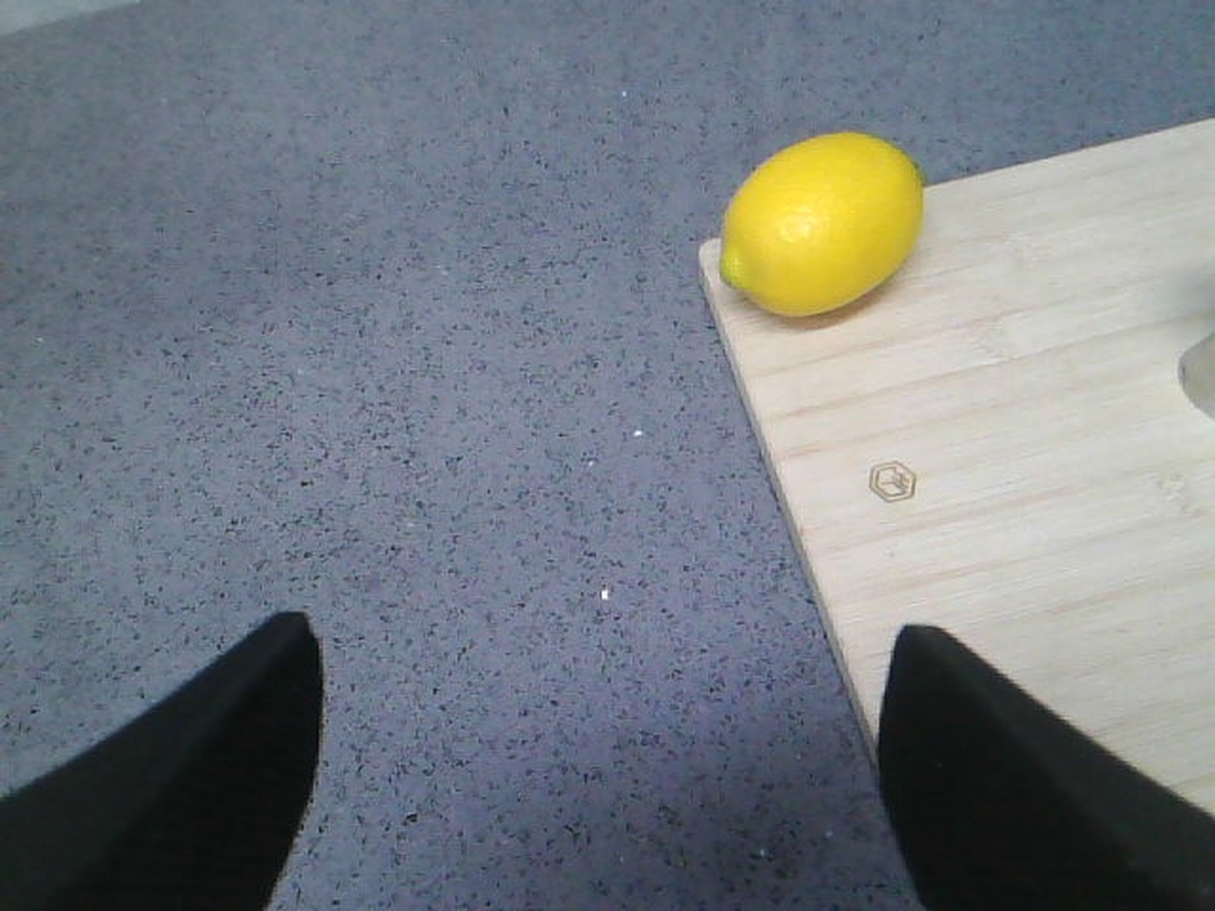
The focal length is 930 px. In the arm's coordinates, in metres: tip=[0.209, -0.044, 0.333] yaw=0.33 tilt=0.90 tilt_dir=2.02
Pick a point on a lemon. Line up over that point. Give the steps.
Lemon: pixel (821, 226)
Spot straight below the gripper: (681, 864)
Offset right in the image ≈ 0.059 m
Offset up in the image ≈ 0.210 m
Image right, in the arm's axes = (cos(yaw), sin(yaw)) = (cos(0.33), sin(0.33)) = (0.946, 0.324)
Image up, in the arm's axes = (-sin(yaw), cos(yaw)) = (-0.324, 0.946)
Move = offset right × image right + offset up × image up = 0.059 × (0.946, 0.324) + 0.210 × (-0.324, 0.946) = (-0.012, 0.218) m
Target = tip + move = (0.209, -0.044) + (-0.012, 0.218) = (0.197, 0.174) m
Distance to move = √((-0.012)² + 0.218²) = 0.218 m
Lined up to begin with (within 0.02 m)? 0.218 ≥ 0.02, so no
